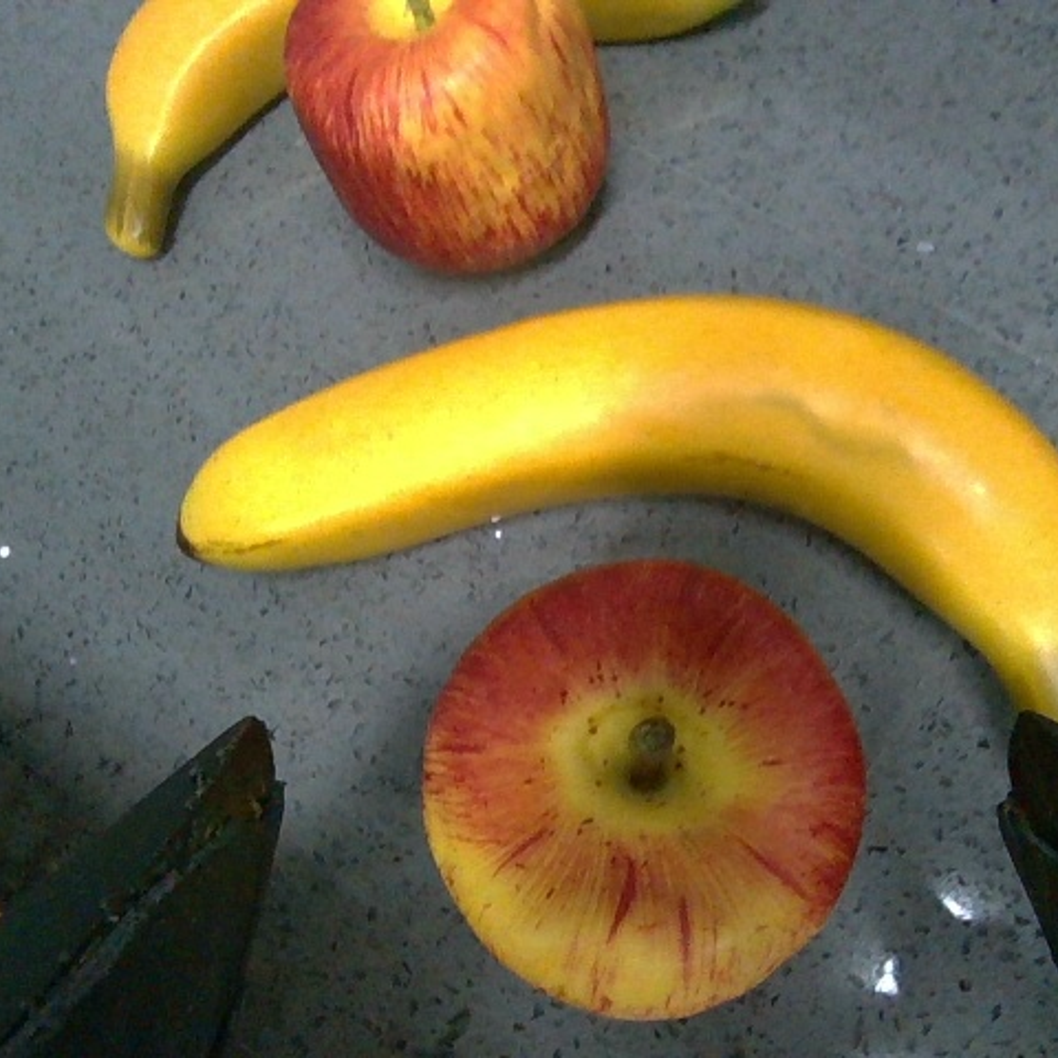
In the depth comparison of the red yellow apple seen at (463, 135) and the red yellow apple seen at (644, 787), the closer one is the red yellow apple seen at (644, 787).
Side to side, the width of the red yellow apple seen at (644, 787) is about 6 cm.
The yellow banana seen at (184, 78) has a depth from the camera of 25 cm.
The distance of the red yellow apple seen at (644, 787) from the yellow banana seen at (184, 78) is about 24 cm.
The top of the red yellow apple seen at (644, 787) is 7 cm above the countertop.
